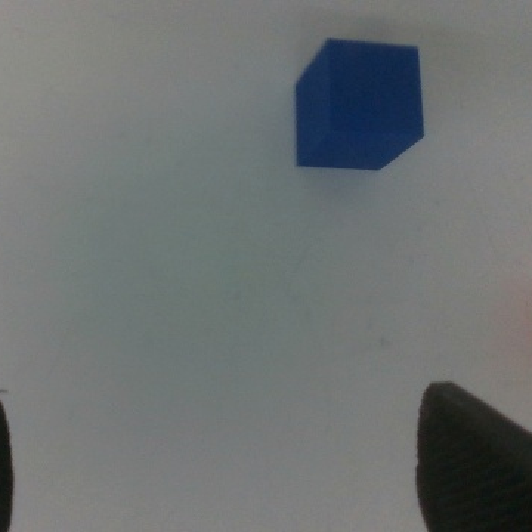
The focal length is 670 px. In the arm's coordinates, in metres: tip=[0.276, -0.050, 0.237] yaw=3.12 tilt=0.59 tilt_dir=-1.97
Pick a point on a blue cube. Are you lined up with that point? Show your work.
Blue cube: at (356, 102)
Going straight down, the gripper lands at: (100, 408)
Gap right in the picture ≈ 0.123 m
Gap up in the picture ≈ 0.148 m
Picture right, in the arm's axes = (cos(yaw), sin(yaw)) = (cos(3.12), sin(3.12)) = (-1.000, 0.022)
Picture up, in the arm's axes = (-sin(yaw), cos(yaw)) = (-0.022, -1.000)
Move = gap right * picture right + gap up * picture up = 0.123 * (-1.000, 0.022) + 0.148 * (-0.022, -1.000) = (-0.126, -0.145) m
New position = tip + move = (0.276, -0.050) + (-0.126, -0.145) = (0.150, -0.195) m
Length of the move = sqrt((-0.126)^2 + (-0.145)^2) = 0.192 m
Lined up (within 0.02 m)? 0.192 >= 0.02, so no
